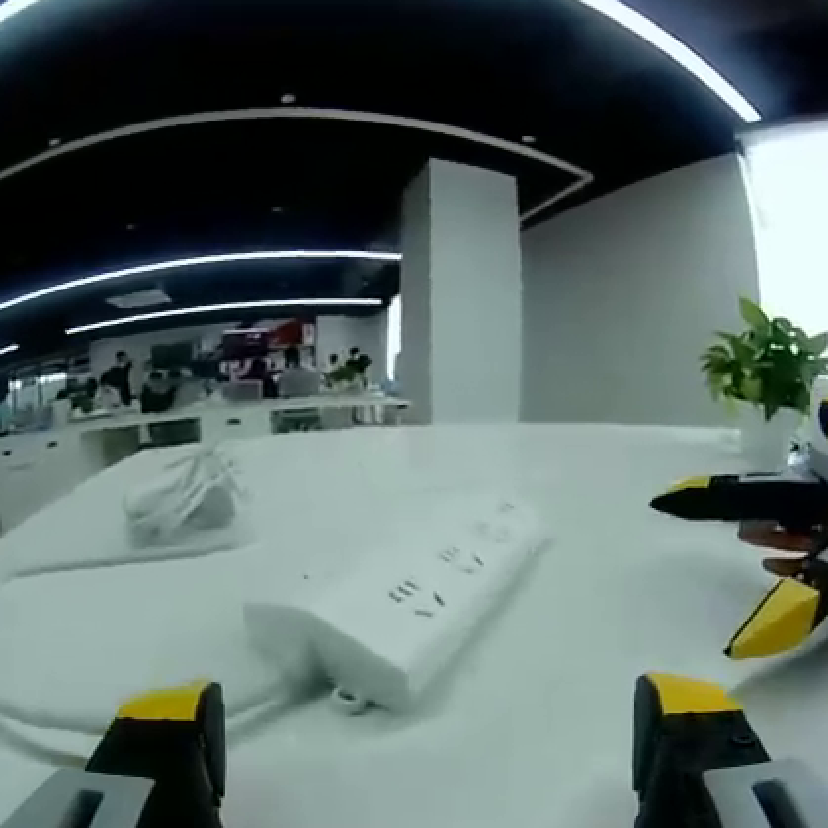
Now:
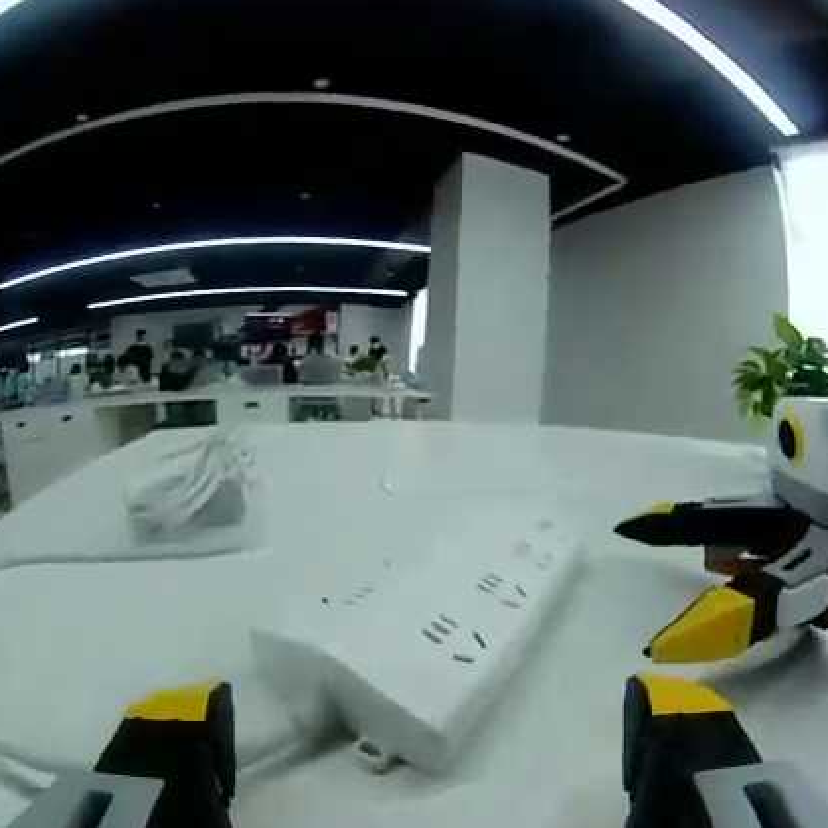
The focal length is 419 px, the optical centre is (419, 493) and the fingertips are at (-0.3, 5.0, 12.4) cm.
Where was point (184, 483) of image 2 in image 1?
[178, 489]
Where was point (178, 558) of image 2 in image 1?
[176, 557]
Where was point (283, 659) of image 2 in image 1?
[273, 628]
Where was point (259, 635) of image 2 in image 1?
[252, 608]
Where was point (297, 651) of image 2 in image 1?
[286, 617]
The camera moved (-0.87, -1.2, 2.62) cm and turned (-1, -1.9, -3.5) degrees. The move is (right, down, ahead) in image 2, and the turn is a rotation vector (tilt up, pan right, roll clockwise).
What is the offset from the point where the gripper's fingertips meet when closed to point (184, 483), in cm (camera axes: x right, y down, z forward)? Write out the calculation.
Same point in image 1: (178, 489)
Lens distortion: too large to triangulate
Depth ≈ 30.4 cm
Right of the camera ≈ -19.1 cm
Down from the camera ≈ -0.9 cm
From the fingertips = (right, down, depth) - fingertips = (-19.1, -0.9, 30.4) - (-0.3, 5.0, 12.4) = (-18.8, -5.9, 18.0) cm
Between the fingers? no
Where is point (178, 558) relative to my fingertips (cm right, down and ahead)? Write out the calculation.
Same point in image 1: (176, 557)
Lens distortion: large, but it has little effect on this depth
With the camera's turn undone = (176, 557) rotated by (1, 1.9, 3.5) degrees = (192, 534)
Parallax in y = 534 - 558 = -24 px
Pixels from centre = 534 - 493 = 41 px
Depth = (focal length * move down - pixels from centre * move ahead) / parallax = (419 * (-1.2) - 41 * 2.62) / (-24) = (-502.8 - 107.42) / (-24) = -610.22 / (-24) = 25.4 cm
Right of the camera ≈ -16.7 cm
Down from the camera ≈ 4.5 cm
From the fingertips = (right, down, depth) - fingertips = (-16.7, 4.5, 25.4) - (-0.3, 5.0, 12.4) = (-16.4, -0.5, 13.0) cm
Between the fingers? no
